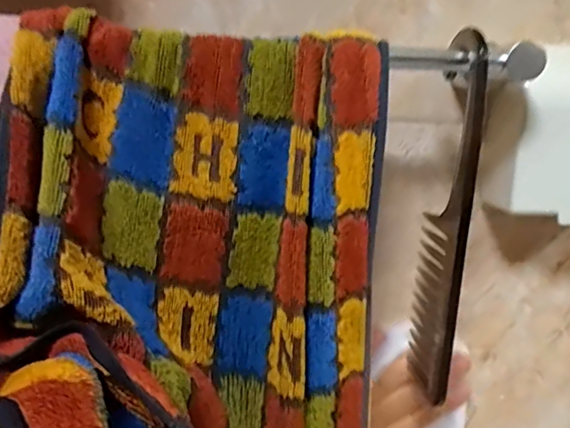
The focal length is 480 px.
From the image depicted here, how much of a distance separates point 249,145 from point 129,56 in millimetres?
77

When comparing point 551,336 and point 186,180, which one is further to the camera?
point 551,336

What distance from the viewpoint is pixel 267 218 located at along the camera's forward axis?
277 mm

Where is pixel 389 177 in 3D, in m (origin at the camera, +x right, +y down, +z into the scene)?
(0.076, -0.027, 0.350)

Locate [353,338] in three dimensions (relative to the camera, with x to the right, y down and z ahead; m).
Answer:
(0.040, 0.072, 0.280)

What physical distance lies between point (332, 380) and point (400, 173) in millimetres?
156

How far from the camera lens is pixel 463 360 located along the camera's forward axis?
1.194ft

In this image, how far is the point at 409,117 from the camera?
33.8 cm

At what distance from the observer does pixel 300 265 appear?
0.833ft

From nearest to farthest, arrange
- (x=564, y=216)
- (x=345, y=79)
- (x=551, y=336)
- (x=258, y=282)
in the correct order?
(x=345, y=79), (x=258, y=282), (x=564, y=216), (x=551, y=336)

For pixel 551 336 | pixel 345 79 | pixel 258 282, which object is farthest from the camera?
pixel 551 336

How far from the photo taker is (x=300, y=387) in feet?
0.85

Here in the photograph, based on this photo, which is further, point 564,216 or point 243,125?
point 564,216

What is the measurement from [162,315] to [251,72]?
5.61 inches

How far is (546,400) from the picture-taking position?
15.56 inches

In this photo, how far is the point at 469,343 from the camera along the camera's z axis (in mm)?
381

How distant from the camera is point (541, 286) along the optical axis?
371 millimetres

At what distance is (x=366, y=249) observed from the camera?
0.27 m

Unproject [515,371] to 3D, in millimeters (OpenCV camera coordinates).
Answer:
(185, 126, 387)

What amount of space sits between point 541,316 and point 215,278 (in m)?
0.26

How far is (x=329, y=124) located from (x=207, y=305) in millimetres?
123

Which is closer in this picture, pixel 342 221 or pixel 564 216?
pixel 342 221

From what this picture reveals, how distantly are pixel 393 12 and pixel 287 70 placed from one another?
0.351 feet
